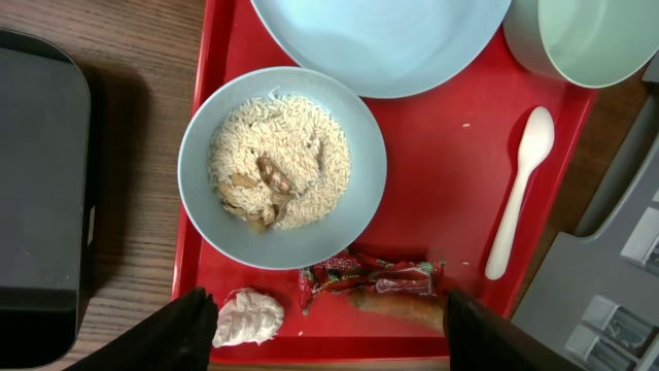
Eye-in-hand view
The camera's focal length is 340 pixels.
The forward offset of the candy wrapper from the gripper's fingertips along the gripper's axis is 140 millimetres.
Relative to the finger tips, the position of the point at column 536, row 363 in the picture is lower.
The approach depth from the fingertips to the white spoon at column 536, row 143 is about 196 millimetres.
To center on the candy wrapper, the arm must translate right.
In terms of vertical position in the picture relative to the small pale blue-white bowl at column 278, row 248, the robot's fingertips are further down.
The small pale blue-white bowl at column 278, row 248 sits 220 millimetres from the camera.
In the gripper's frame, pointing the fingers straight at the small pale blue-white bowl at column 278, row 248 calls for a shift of 33 millimetres to the left and 61 millimetres down.
